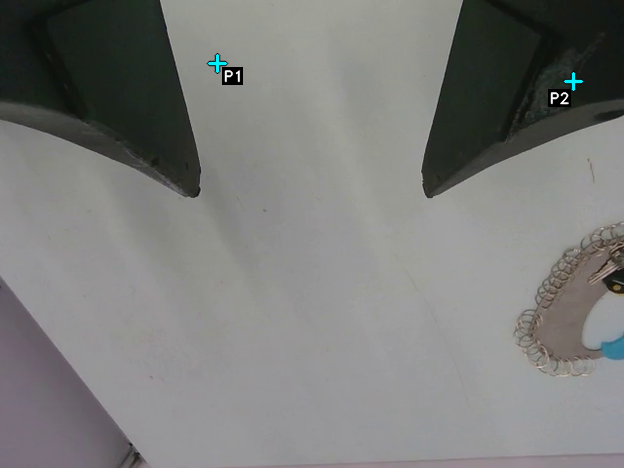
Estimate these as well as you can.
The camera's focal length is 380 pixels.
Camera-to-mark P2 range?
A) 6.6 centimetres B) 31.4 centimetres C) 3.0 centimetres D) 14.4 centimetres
A
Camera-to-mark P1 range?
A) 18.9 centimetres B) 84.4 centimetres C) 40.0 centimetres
C
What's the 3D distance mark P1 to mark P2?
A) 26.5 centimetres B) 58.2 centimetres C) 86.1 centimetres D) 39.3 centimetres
D
